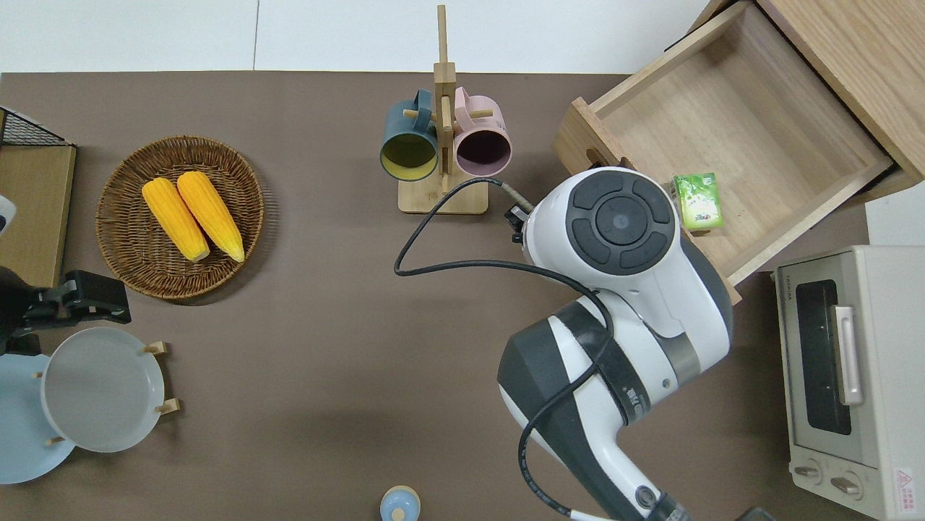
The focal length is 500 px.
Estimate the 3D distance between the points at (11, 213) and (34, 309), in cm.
9.5
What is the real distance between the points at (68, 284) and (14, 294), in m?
0.04
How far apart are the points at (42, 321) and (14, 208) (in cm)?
11.9
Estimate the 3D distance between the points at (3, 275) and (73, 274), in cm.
4.5
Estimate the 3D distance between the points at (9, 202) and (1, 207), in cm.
0.7
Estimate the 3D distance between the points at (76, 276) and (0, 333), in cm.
6.5
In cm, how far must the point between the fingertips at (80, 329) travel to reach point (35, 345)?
4.2
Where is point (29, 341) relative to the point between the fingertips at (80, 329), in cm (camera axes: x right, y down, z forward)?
-3.9, 1.0, -1.5
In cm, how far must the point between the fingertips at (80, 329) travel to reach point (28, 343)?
4.4
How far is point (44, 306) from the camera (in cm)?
41.7
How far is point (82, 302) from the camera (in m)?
0.42
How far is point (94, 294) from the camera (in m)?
0.43
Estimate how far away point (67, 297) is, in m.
0.43
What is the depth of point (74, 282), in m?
0.42
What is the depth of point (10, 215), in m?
0.36
